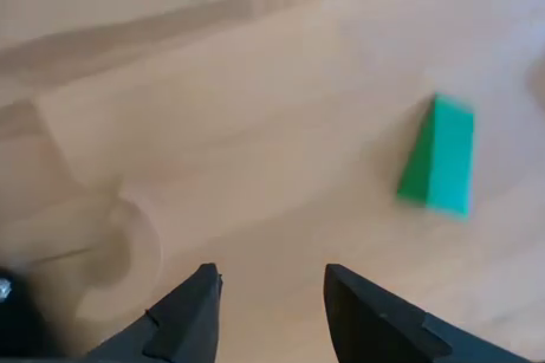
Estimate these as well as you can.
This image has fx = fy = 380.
Input: Teleop here, how wide is the green wedge so I can set the jaws, in metres? Roughly is fine. Just the number.
Output: 0.03
Input: At what distance from the camera does the tan arch block appear, in metres? Roughly is fine. Just the number.
Output: 0.19
Input: Camera distance of the green wedge, in metres? Roughly is fine. Just the number.
Output: 0.21
